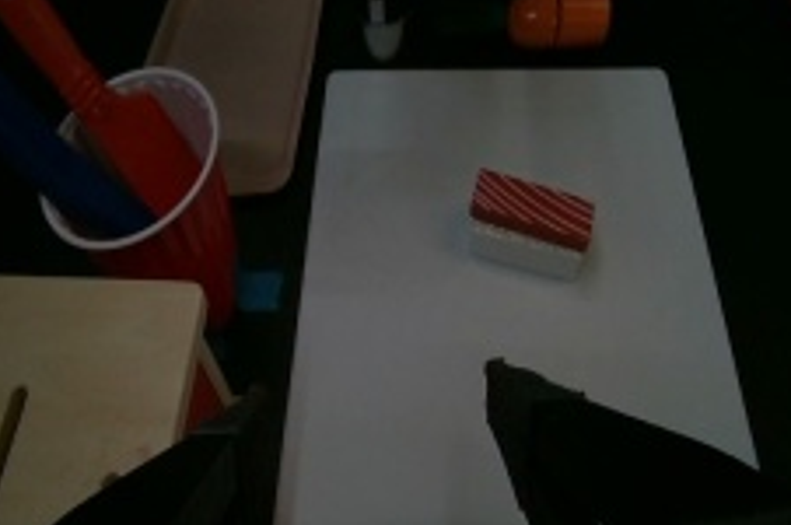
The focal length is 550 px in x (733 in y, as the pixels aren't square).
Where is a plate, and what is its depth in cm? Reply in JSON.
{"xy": [232, 26], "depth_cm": 45.1}
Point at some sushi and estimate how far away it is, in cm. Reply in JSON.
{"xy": [533, 222], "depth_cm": 31.5}
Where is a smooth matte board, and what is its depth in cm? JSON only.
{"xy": [446, 456], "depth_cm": 29.8}
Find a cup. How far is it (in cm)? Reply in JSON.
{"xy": [197, 250], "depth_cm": 28.0}
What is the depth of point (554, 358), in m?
0.315
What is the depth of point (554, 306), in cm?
32.7
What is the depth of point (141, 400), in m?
0.215
